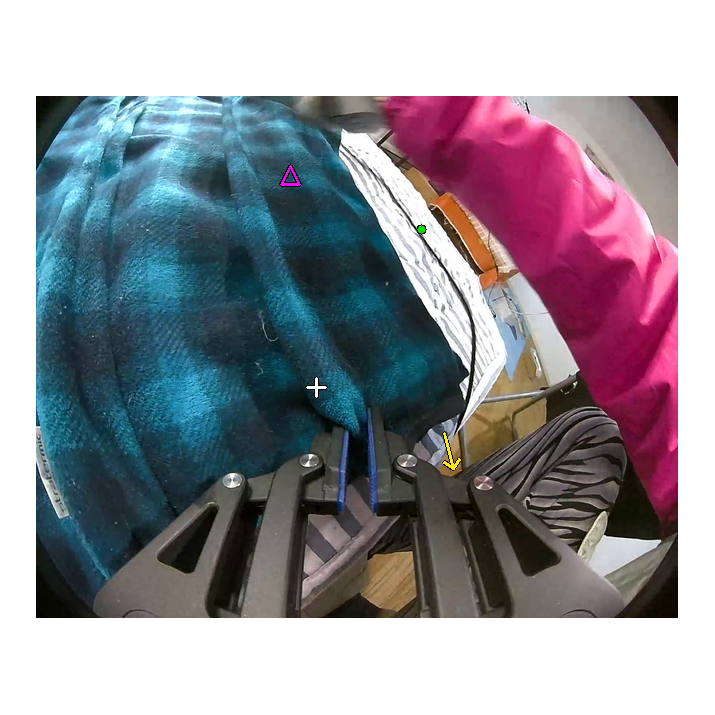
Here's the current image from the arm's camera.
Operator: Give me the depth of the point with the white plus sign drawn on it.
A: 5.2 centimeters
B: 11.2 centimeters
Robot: B
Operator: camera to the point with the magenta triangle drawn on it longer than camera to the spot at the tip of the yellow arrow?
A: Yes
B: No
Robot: B
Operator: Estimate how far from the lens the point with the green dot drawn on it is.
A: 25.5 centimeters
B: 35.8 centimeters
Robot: B
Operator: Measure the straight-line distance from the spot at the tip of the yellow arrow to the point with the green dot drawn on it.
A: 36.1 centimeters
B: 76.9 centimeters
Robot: B
